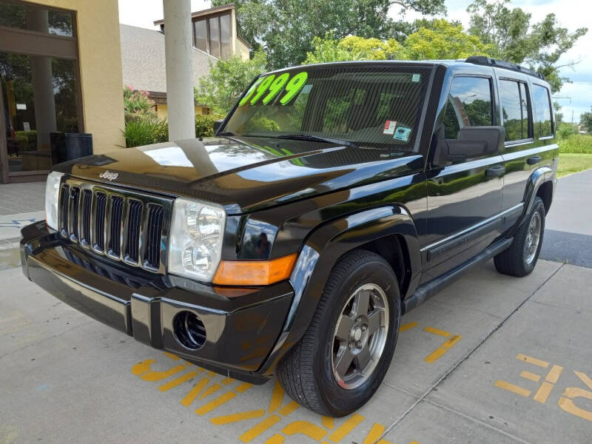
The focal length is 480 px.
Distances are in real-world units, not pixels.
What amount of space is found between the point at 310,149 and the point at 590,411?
6.84 ft

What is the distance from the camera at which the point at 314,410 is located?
2336mm

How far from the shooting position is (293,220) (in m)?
2.02

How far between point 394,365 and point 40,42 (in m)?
10.1

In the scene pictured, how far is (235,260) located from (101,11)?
1036cm

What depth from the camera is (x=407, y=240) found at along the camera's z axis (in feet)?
8.70

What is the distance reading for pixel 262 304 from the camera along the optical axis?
6.26 feet

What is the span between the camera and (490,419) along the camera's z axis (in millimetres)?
2494

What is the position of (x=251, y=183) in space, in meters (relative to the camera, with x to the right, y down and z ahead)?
(-0.19, -0.16, 2.08)

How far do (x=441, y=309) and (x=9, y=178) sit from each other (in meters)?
9.01

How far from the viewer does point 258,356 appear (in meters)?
1.96

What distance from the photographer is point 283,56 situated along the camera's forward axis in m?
36.3

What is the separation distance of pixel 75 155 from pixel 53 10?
309 cm

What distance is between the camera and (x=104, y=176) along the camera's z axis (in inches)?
98.4

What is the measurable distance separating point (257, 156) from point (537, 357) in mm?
2252

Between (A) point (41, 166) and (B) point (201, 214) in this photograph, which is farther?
(A) point (41, 166)

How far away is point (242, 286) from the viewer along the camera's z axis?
198 cm

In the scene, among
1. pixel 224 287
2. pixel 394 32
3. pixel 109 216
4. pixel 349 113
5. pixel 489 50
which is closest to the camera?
pixel 224 287

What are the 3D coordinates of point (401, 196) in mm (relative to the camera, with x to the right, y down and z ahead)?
(571, -138, 2625)

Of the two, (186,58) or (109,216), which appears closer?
(109,216)

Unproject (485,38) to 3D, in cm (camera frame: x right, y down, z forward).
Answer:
(1241, -1202, 3180)

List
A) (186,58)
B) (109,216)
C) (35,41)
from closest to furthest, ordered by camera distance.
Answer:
1. (109,216)
2. (186,58)
3. (35,41)

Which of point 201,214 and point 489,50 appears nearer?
point 201,214
